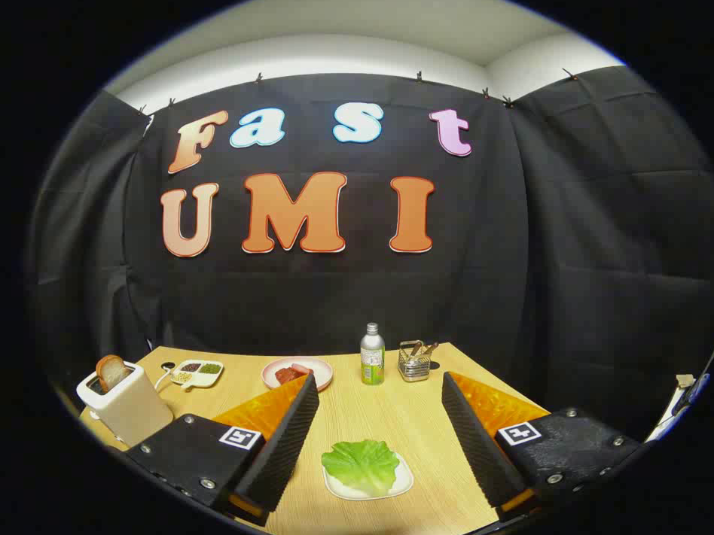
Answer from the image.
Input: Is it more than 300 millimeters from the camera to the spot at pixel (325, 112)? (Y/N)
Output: Y
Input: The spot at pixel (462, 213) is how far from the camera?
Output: About 843 millimeters
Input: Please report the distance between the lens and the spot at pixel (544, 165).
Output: About 698 millimeters
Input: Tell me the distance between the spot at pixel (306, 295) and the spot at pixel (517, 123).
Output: About 1278 millimeters
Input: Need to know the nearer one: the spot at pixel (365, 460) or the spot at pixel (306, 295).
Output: The spot at pixel (365, 460)
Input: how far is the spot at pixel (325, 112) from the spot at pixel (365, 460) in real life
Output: About 1196 millimeters
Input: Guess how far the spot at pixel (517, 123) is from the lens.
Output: About 768 millimeters
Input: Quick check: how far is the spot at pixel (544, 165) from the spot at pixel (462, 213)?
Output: About 453 millimeters
